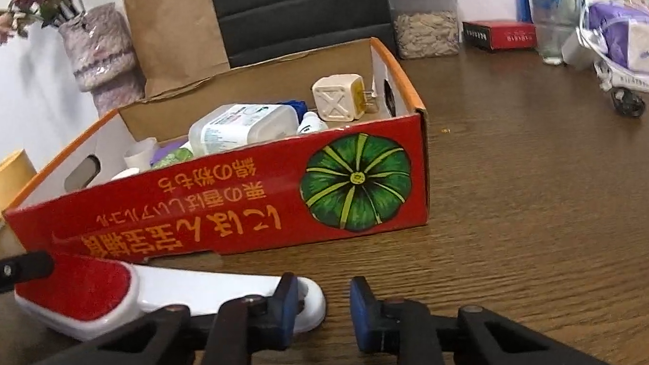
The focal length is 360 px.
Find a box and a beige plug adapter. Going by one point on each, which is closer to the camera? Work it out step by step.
Box: pixel (237, 209), depth ≈ 19.6 cm
Beige plug adapter: pixel (338, 100), depth ≈ 33.7 cm
Comparison: 19.6 < 33.7
Answer: box
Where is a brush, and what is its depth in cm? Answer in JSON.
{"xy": [155, 295], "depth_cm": 16.3}
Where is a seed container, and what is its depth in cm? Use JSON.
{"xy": [424, 16], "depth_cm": 46.1}
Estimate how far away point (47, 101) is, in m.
0.708
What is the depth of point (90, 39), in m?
0.501
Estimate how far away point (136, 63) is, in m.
0.597
